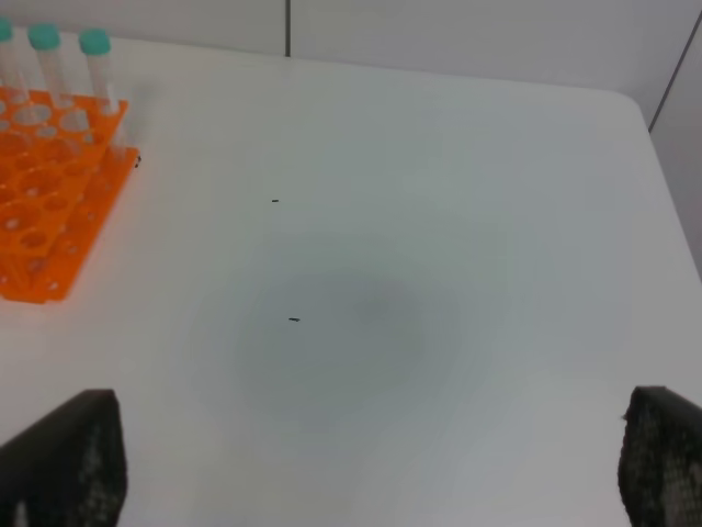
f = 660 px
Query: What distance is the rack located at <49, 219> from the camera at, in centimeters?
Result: 44.7 cm
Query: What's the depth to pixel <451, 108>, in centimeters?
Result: 65.1 cm
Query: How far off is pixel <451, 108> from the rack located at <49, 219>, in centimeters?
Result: 38.4 cm
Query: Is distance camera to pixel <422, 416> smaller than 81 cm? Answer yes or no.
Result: yes
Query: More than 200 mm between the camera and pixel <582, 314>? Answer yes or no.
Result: yes
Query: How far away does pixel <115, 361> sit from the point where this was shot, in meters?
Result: 0.440 m
